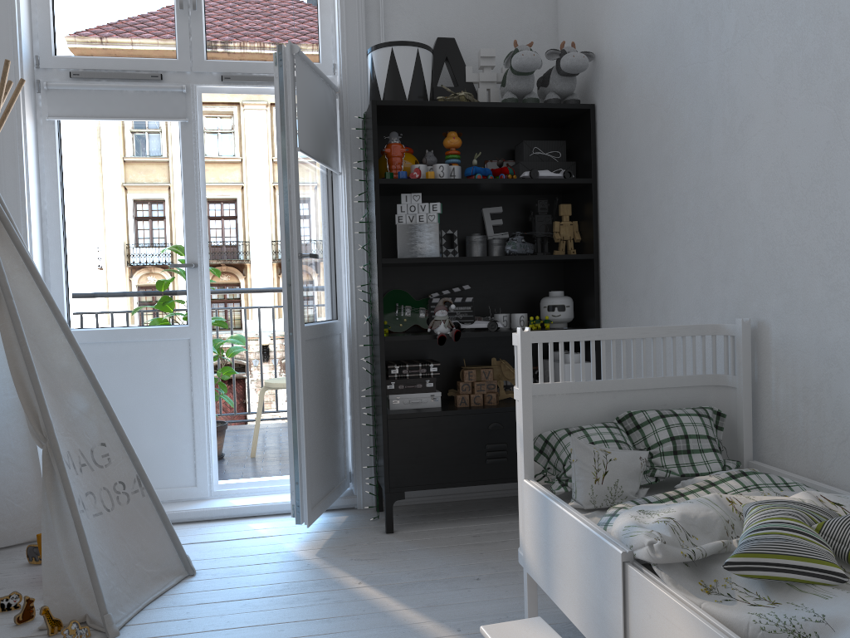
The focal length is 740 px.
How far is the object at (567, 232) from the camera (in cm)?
311.8
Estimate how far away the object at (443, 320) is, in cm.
288.8
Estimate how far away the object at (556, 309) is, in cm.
314.2
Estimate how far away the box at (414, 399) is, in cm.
306.5
